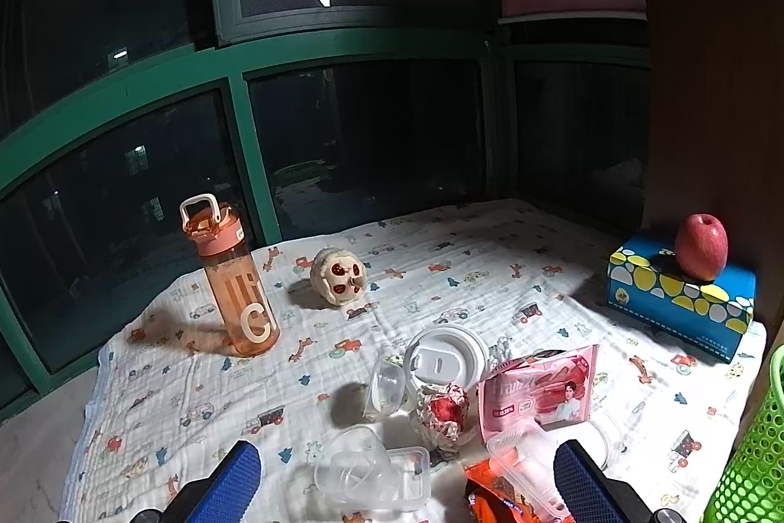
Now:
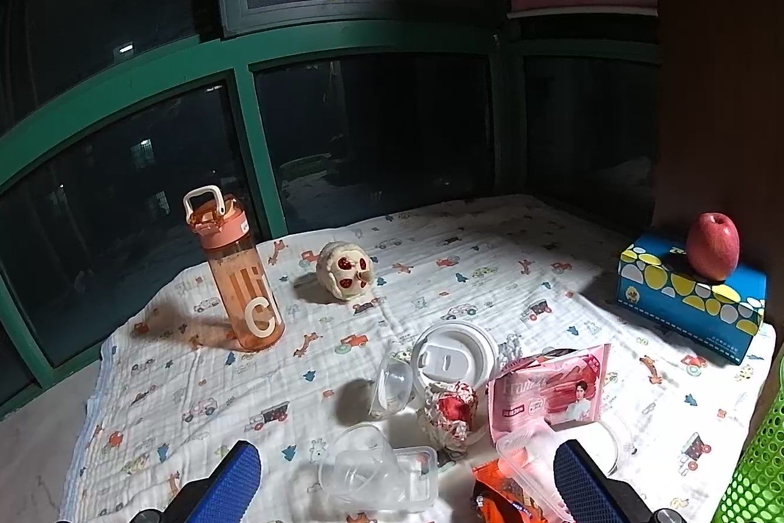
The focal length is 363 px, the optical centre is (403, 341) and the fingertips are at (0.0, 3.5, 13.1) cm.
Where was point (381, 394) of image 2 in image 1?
[375, 397]
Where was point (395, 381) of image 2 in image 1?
[388, 384]
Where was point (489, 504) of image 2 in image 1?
[481, 502]
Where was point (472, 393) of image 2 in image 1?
[463, 394]
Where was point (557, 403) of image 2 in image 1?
[547, 403]
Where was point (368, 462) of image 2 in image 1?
[362, 463]
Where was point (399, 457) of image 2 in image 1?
[392, 457]
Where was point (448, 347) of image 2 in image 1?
[439, 350]
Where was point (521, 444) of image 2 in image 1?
[512, 444]
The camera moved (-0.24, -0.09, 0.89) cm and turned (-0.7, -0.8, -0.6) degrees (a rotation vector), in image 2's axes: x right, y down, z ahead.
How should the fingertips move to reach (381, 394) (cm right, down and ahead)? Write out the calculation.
Same point in image 1: (375, 397)
Lens distortion: small
Corrected for the turn = (375, 397) rotated by (0.7, 0.8, 0.6) degrees = (380, 392)
Disparity in y = 392 - 394 = -2 px, too small to triangulate
Depth by eye ≈ 34.5 cm
Right of the camera = (x - centre x) * depth / focal length = (381 - 403) * 34.5 / 363 = -2.1 cm
Down from the camera = (y - centre y) * depth / focal length = (394 - 341) * 34.5 / 363 = 5.0 cm
From the fingertips = (right, down, depth) - fingertips = (-2.1, 5.0, 34.5) - (0.0, 3.5, 13.1) = (-2.1, 1.5, 21.4) cm
Would the fingertips close on that exact spot? no
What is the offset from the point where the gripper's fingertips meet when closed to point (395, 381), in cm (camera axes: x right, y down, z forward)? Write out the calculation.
Same point in image 1: (388, 384)
Lens distortion: small
Corrected for the turn = (388, 384) rotated by (0.7, 0.8, 0.6) degrees = (393, 379)
Disparity in x = 393 - 395 = -2 px, too small to triangulate
Depth by eye ≈ 35.2 cm
Right of the camera = (x - centre x) * depth / focal length = (395 - 403) * 35.2 / 363 = -0.8 cm
Down from the camera = (y - centre y) * depth / focal length = (381 - 341) * 35.2 / 363 = 3.9 cm
From the fingertips = (right, down, depth) - fingertips = (-0.8, 3.9, 35.2) - (0.0, 3.5, 13.1) = (-0.8, 0.4, 22.1) cm
Would the fingertips close on that exact spot? no
